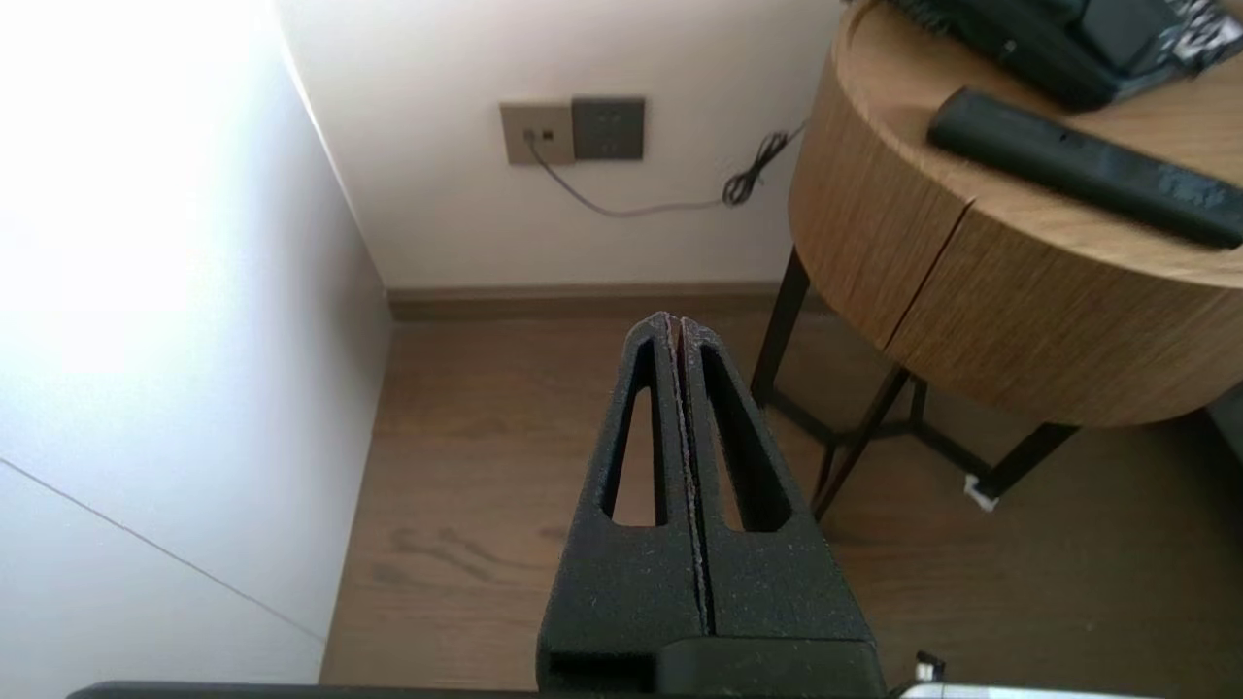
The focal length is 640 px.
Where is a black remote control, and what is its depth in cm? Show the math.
Pixel: (1137, 185)
Opposite edges: (1081, 199), (1102, 140)
Size in the image = √((1102 - 1081)² + (199 - 140)²) = 63 px
Physical size ≈ 4.0 cm
Depth = focal length · physical size / size in the image = 640 · 4.0 / 63 = 40.6 cm
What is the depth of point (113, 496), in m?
0.438
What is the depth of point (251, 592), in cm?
61.3
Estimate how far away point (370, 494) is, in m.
0.876
